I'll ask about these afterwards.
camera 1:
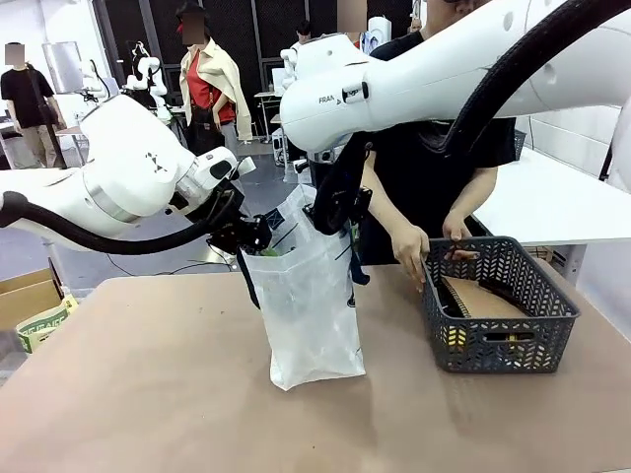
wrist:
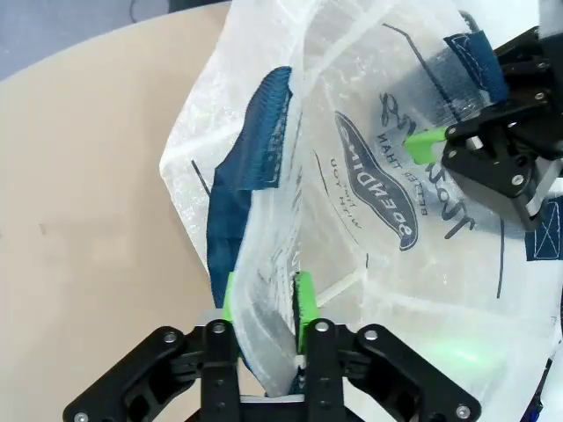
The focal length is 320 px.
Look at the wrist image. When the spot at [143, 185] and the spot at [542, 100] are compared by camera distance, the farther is the spot at [143, 185].
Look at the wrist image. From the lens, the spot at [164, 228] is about 32.1 cm away.
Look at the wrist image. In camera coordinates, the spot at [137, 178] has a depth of 31.3 cm.
